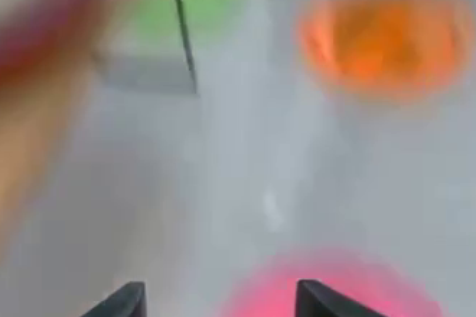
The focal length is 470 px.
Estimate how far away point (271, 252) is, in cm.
35.0
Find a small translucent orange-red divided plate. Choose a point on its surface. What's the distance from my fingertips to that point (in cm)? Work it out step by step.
Where the fingertips would meet: pixel (230, 300), depth ≈ 11.0 cm
Small translucent orange-red divided plate: pixel (387, 29), depth ≈ 44.3 cm
Ahead = object depth − fingertip depth = 44.3 − 11.0 = 33.3 cm
Right of the fingertips ≈ 18.1 cm
Down from the fingertips ≈ -20.0 cm
Distance = √(ahead² + right² + down²) = √(33.3² + 18.1² + (-20.0)²) = 42.9 cm
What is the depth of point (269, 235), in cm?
35.8
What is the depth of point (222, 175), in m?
0.394
